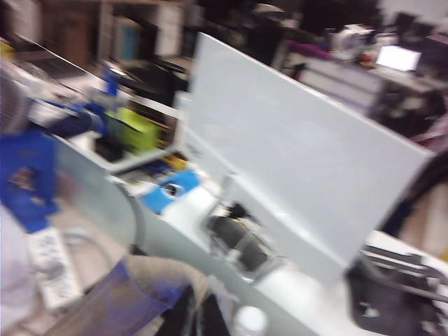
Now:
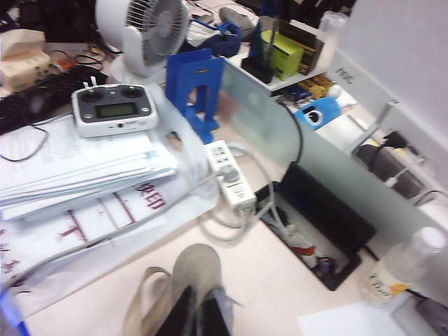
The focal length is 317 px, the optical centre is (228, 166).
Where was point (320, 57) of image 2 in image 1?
[176, 132]
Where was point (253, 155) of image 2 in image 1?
[95, 240]
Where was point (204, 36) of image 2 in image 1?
[53, 116]
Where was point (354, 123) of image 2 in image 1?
[209, 193]
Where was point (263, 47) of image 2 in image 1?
[112, 125]
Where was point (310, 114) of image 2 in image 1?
[167, 187]
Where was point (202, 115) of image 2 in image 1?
[38, 198]
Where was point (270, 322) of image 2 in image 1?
out of view
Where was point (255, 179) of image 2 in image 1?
[94, 270]
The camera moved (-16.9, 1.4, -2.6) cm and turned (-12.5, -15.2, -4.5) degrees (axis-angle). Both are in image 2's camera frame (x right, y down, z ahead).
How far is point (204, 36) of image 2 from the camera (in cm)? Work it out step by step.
In image 1: (53, 116)
Lens distortion: small
Corrected for the turn = (53, 116) rotated by (12.5, 15.2, 4.5) degrees = (151, 40)
Parallax in x = 151 - 204 = -53 px
Pixels from centre = 151 - 228 = -77 px
Depth = (focal length * move right - pixels from centre * move ahead) / parallax = (317 * (-16.9) - (-77) * (-2.6)) / (-53) = (-5357.3 - 200.2) / (-53) = -5557.5 / (-53) = 104.9 cm
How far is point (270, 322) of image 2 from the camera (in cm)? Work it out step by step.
In image 1: out of view, so can't triangulate
Estimated depth: about 56.9 cm
